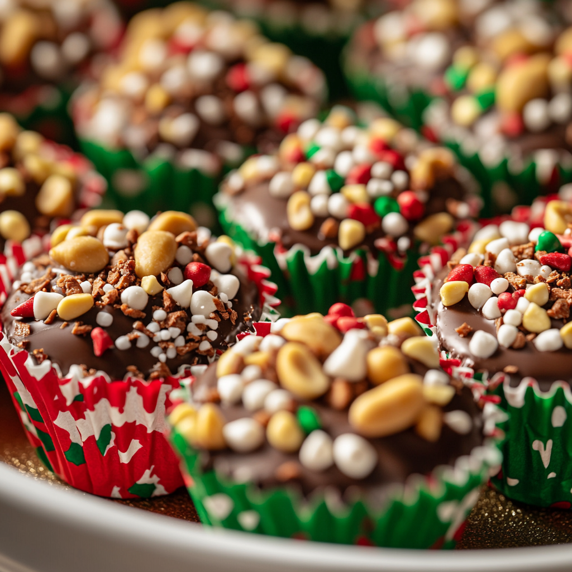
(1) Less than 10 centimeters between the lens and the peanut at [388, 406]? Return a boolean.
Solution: False
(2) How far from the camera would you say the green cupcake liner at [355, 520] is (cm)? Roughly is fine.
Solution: 15 centimeters
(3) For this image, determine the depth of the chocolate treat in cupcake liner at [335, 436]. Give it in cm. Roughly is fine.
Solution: 16 centimeters
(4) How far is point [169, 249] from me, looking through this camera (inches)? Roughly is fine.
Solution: 8 inches
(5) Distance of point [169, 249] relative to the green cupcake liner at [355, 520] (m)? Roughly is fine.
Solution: 0.07 meters
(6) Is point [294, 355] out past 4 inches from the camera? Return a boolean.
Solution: True
